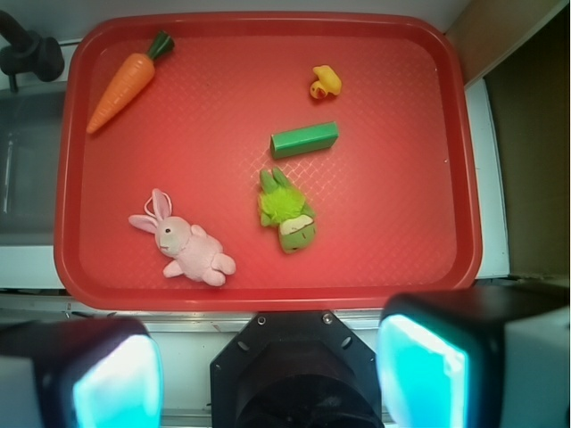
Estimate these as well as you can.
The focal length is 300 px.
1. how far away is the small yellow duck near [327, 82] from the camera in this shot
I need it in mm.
299 millimeters or so.
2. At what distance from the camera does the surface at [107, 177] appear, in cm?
It's roughly 30.3 centimeters from the lens.
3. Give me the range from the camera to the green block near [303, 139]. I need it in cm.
That's 28.5 centimeters.
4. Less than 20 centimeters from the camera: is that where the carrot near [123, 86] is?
Nope
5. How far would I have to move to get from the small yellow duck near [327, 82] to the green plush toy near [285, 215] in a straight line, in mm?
145 millimeters
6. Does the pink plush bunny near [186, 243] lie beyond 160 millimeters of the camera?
Yep
